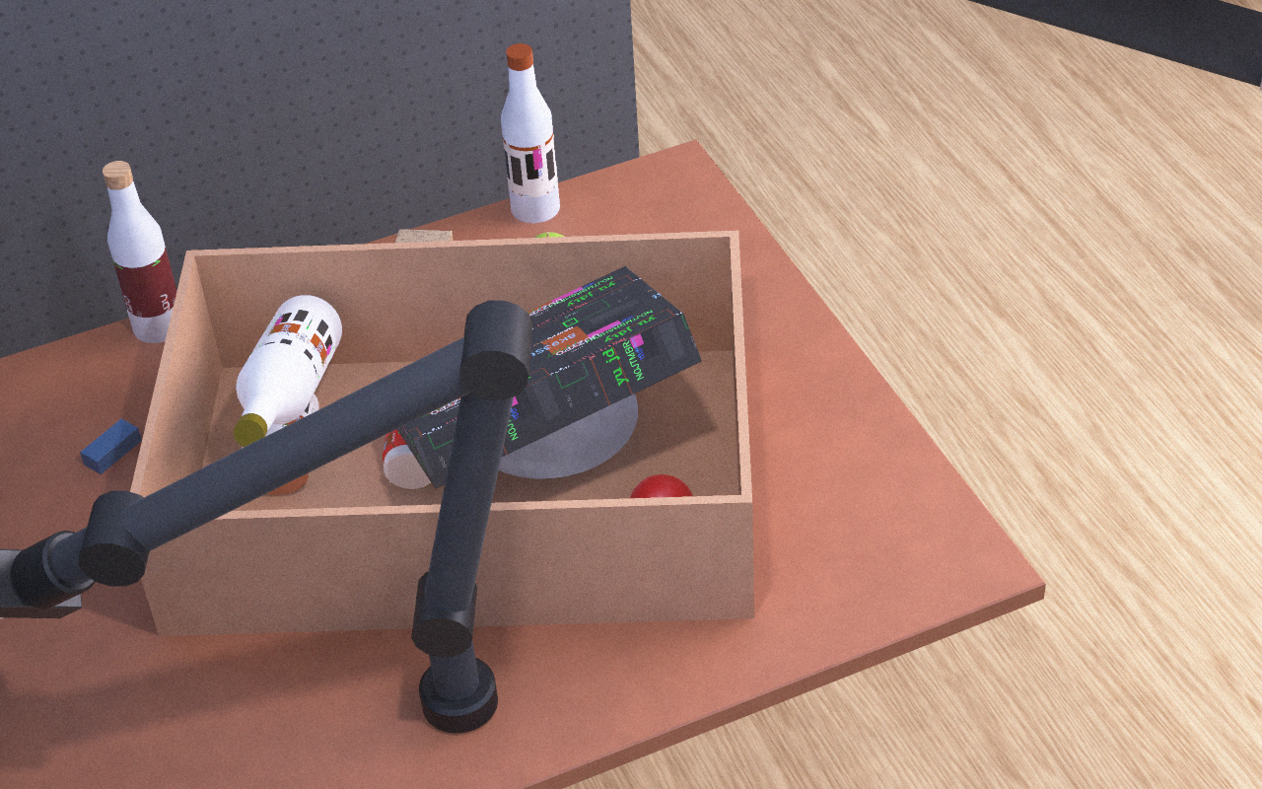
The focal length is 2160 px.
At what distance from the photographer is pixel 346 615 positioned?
2151 mm

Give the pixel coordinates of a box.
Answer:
(110,446)

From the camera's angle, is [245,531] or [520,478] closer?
[245,531]

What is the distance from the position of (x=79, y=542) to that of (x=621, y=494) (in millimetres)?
630

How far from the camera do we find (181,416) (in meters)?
2.258

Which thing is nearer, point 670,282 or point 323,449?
point 323,449

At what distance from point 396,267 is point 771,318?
437mm

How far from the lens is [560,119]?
2897 mm

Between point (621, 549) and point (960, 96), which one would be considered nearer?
point (621, 549)

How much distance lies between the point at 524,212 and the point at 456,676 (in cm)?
75.5

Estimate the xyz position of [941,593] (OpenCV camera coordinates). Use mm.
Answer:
(311, 199, 2163)

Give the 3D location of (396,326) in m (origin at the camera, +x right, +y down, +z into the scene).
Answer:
(-0.262, -0.075, 2.407)

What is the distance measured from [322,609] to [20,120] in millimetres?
797

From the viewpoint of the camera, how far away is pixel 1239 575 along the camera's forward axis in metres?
3.063

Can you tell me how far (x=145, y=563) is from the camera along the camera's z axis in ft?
6.017

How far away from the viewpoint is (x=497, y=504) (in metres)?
2.048

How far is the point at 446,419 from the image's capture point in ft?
6.910

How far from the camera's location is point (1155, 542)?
3114mm
